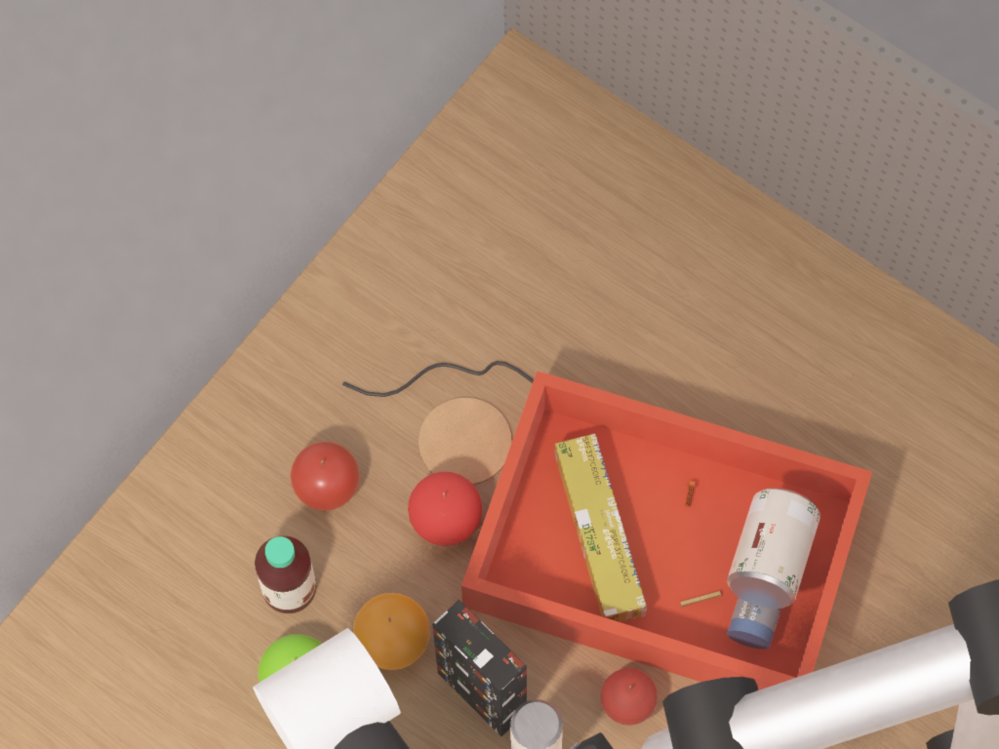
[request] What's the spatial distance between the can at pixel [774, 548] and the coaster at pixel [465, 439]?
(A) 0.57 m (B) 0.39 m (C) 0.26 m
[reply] (B) 0.39 m
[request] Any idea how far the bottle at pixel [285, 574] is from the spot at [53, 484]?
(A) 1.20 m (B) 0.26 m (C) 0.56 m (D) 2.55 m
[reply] (A) 1.20 m
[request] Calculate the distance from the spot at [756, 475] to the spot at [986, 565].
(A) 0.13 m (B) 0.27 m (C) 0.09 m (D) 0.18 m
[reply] (B) 0.27 m
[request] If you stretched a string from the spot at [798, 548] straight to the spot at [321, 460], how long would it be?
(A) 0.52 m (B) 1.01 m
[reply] (A) 0.52 m
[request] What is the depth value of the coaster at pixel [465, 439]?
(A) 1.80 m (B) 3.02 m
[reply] (B) 3.02 m
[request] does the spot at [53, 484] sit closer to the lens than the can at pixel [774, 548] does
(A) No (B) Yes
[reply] (A) No
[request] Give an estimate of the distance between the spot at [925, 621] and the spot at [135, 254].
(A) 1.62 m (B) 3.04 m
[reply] (A) 1.62 m
